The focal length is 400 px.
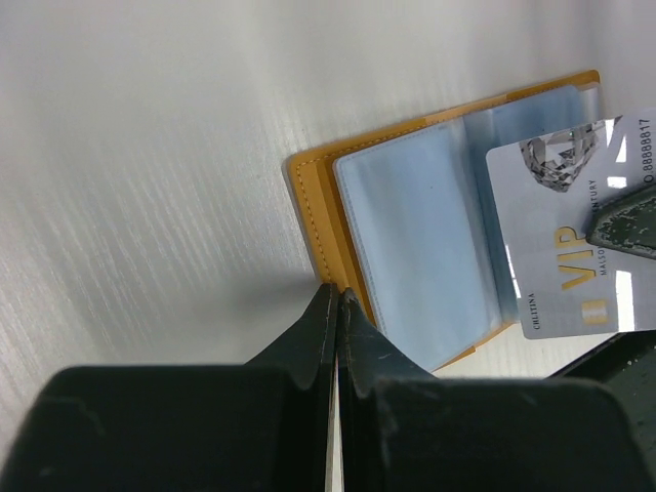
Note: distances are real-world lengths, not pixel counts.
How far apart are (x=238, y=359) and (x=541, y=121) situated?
0.512 feet

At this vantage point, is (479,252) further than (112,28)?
Yes

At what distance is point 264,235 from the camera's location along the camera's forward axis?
0.142 metres

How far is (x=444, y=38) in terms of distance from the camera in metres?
0.159

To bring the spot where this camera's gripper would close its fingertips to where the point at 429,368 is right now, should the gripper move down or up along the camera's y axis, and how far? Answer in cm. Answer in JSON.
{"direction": "down", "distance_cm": 3.1}

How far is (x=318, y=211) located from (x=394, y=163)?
0.033 metres

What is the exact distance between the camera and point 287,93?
0.138 meters

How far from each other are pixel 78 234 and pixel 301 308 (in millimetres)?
77

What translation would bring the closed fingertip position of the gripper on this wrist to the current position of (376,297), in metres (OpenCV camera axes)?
(0.015, 0.000, 0.002)

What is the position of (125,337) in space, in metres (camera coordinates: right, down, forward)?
(-0.067, 0.029, 0.129)

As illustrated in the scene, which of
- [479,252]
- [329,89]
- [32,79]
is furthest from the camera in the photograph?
[479,252]

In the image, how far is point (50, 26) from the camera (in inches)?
4.34

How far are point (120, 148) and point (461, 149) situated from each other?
4.80 inches

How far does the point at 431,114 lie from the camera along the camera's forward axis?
161mm

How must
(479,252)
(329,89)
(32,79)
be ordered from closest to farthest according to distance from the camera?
(32,79) → (329,89) → (479,252)

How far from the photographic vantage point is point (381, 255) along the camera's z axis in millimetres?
150

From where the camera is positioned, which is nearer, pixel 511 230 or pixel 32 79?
pixel 32 79

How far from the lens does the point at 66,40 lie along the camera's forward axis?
11.2 centimetres

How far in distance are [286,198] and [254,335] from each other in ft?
0.167

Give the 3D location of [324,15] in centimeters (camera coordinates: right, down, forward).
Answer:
(-0.3, -8.1, 13.9)

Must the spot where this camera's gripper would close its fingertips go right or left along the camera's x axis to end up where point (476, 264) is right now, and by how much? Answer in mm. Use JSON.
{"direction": "right", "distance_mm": 59}

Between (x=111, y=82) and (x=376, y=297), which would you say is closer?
(x=111, y=82)

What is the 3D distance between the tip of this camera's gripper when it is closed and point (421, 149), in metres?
0.065

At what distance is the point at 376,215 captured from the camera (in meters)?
0.148

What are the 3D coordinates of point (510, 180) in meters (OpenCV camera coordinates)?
(0.065, -0.024, 0.146)

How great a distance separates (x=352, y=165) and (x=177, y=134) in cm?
5.8

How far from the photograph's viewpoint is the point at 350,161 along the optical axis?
0.141 m
